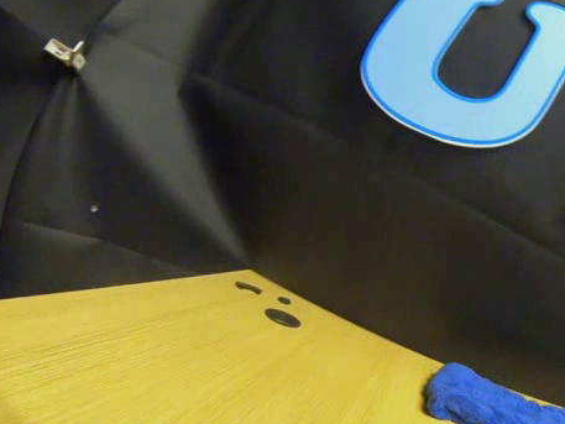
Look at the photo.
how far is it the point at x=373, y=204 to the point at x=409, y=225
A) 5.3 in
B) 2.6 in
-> B)
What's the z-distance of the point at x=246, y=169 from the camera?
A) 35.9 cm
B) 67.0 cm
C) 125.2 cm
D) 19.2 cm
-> B)
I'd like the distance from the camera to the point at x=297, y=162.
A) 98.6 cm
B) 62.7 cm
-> B)
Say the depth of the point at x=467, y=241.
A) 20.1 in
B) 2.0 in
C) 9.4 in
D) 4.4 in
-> A)
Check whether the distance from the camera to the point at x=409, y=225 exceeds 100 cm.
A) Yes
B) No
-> B)
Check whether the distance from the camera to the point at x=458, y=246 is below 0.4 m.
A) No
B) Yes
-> A)
